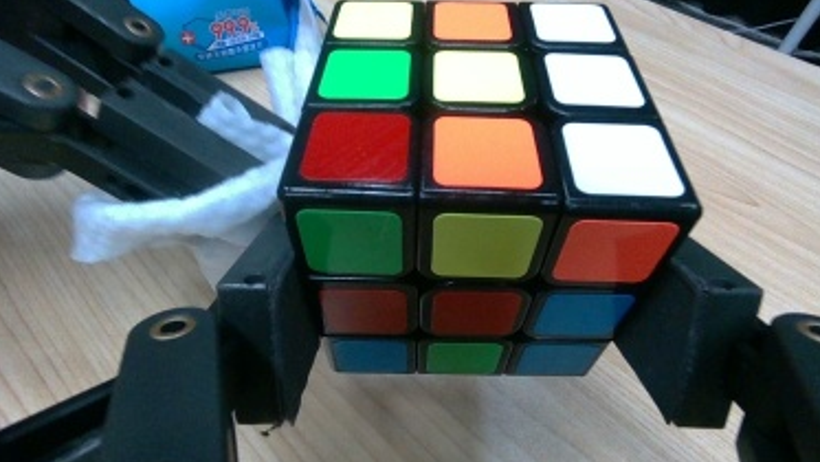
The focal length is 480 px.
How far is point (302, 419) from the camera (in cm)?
14.6
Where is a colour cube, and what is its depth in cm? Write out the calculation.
Pixel: (491, 205)
Edges: (280, 185), (691, 190)
Span in pixels = √((691 - 280)² + (190 - 185)²) = 411 px
Actual span ≈ 5.6 cm
Depth = focal length · actual span / span in pixels = 480 · 5.6 / 411 = 6.5 cm
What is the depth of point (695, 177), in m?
0.241
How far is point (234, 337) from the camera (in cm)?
6.8
